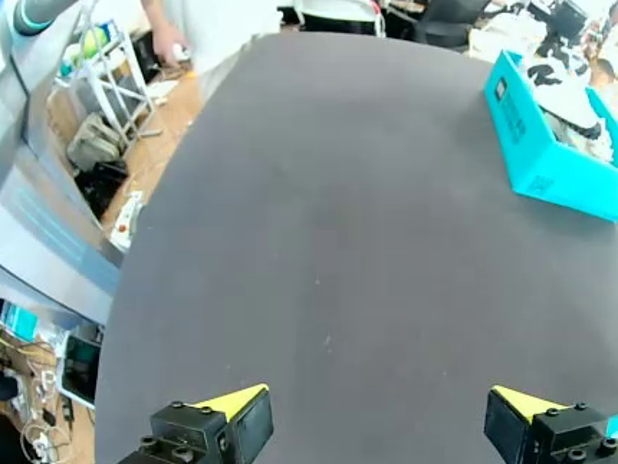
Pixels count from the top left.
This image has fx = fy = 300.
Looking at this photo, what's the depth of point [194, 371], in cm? Close to 34.3 cm.
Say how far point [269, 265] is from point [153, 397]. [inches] Looks like 9.8 in.
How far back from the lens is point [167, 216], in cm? The camera is 47.4 cm from point [167, 216].
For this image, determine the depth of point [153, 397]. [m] Looks like 0.327 m.
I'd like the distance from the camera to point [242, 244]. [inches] Roughly 16.9 in from the viewpoint.
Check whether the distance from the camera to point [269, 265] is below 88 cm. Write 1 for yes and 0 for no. 1
